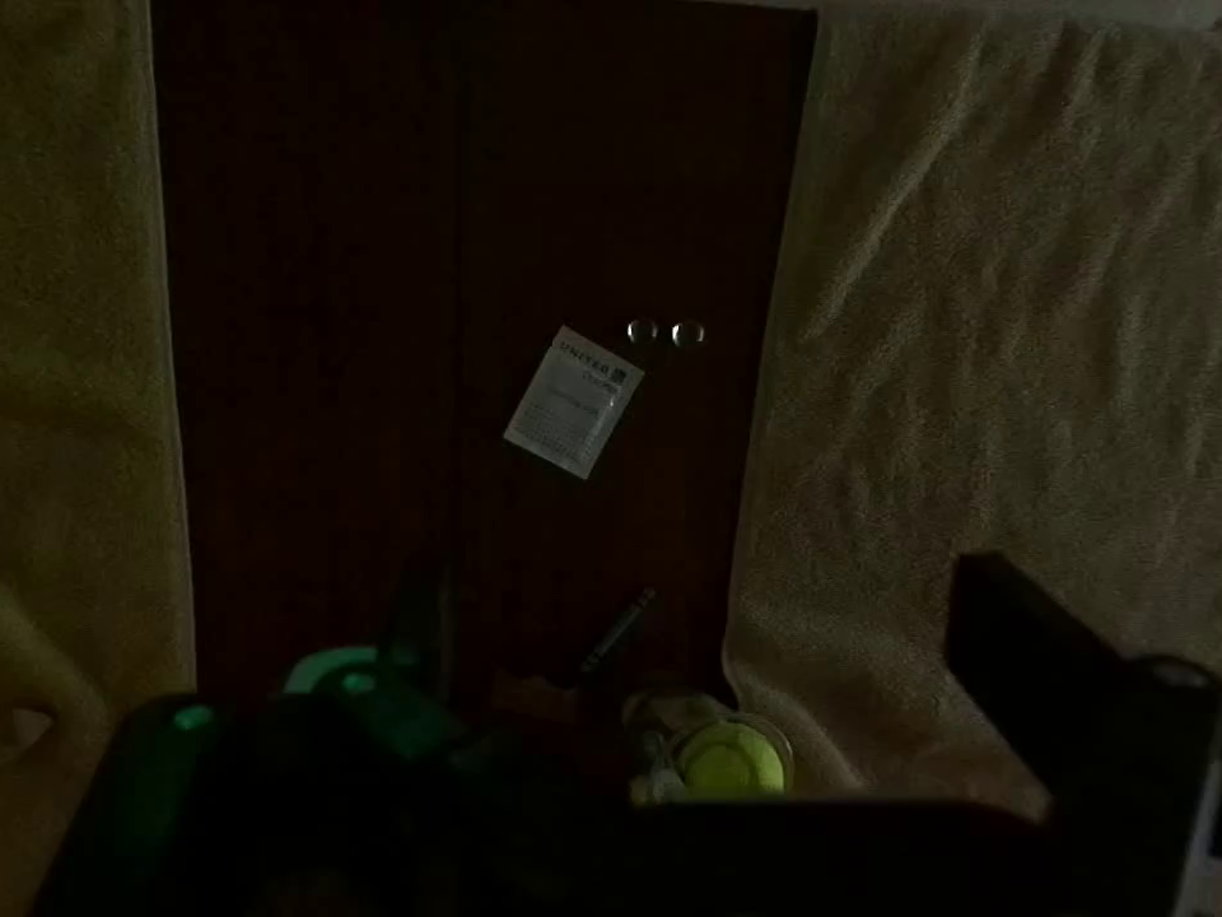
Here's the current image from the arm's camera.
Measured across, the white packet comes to 6.3 cm.
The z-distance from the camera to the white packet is 59.5 cm.
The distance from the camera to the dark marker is 63.5 cm.
